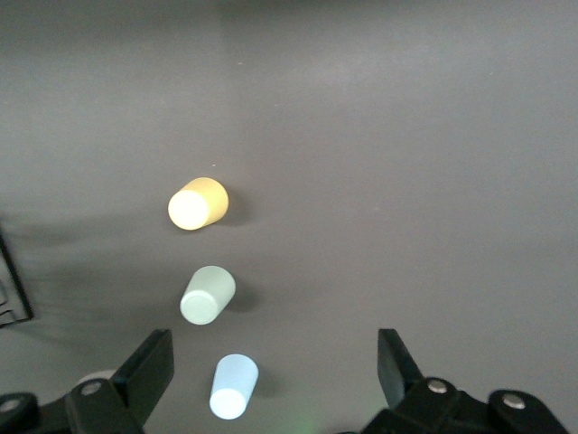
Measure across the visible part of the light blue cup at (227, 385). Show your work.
Real size ≈ 6.9 cm
Endpoints: (213, 382), (253, 392)
Apparent size = √((253 - 213)² + (392 - 382)²) = 41 px
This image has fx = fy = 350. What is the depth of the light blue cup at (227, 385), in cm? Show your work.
Depth = focal length · real size / apparent size = 350 · 6.9 / 41 = 58.9 cm
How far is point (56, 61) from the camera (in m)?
0.528
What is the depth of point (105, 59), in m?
0.526
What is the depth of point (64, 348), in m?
0.638
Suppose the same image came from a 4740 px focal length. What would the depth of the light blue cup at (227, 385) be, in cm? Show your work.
Depth = focal length · real size / apparent size = 4740 · 6.9 / 41 = 797.7 cm
